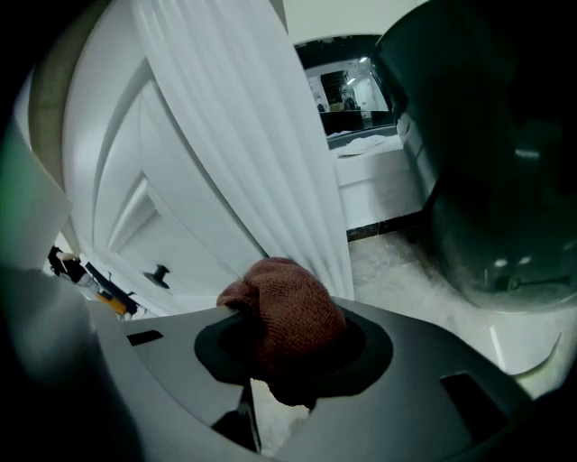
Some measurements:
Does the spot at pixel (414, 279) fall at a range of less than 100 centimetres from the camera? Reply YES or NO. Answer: YES.
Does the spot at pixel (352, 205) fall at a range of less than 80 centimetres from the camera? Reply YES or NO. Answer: YES.
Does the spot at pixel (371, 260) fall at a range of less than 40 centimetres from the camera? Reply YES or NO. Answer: NO.
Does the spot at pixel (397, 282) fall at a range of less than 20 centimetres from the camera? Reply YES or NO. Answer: NO.
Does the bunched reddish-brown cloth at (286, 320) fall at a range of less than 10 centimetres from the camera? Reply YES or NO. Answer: YES.
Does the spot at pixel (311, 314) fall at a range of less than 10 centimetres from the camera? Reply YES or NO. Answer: YES.
